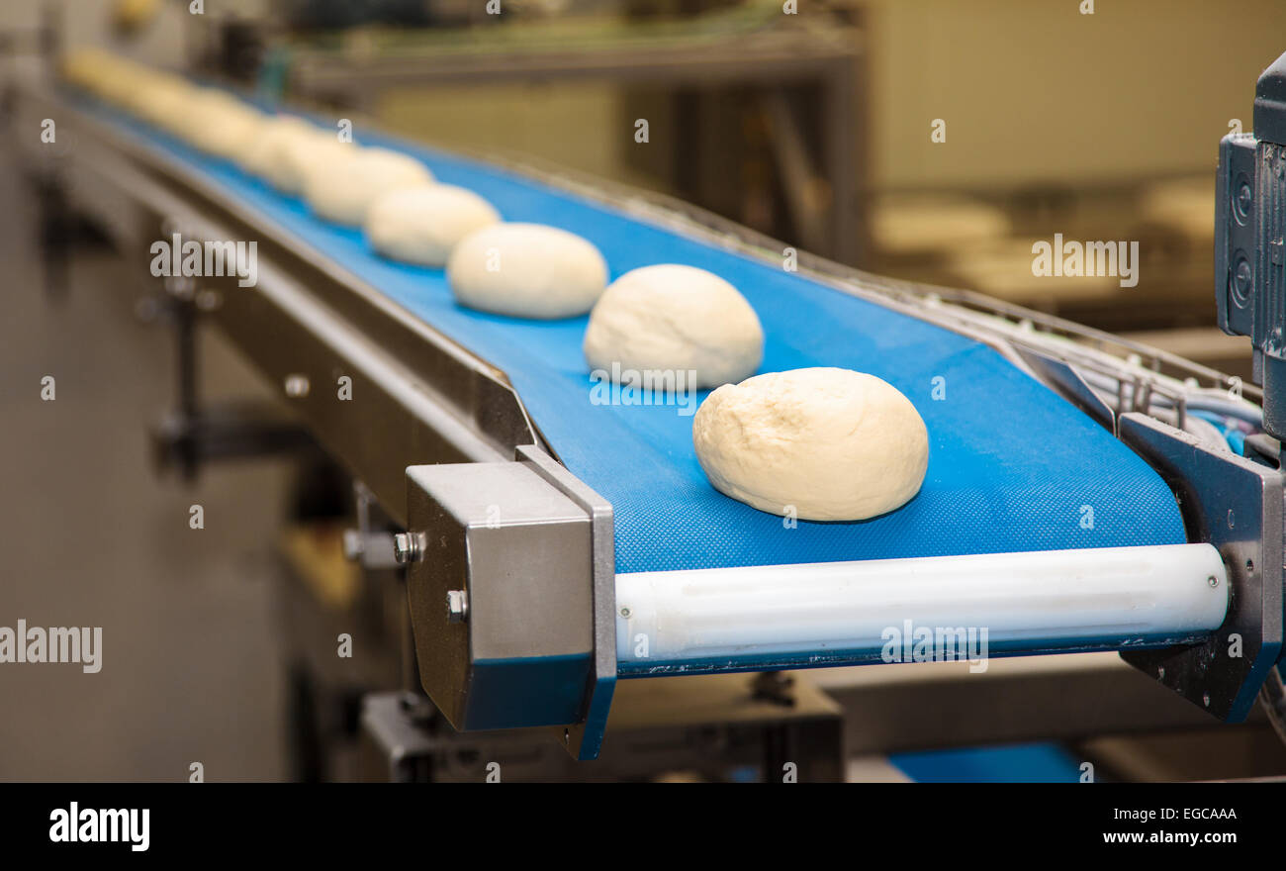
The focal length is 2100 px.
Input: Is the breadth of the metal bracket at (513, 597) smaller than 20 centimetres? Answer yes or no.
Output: yes
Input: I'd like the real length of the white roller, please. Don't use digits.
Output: thirty-six centimetres
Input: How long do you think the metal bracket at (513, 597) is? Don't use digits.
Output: seventeen centimetres
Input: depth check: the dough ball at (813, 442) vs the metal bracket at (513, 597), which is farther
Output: the dough ball
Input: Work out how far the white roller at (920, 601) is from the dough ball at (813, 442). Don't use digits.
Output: seventeen centimetres
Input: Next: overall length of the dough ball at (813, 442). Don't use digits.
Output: fifteen centimetres
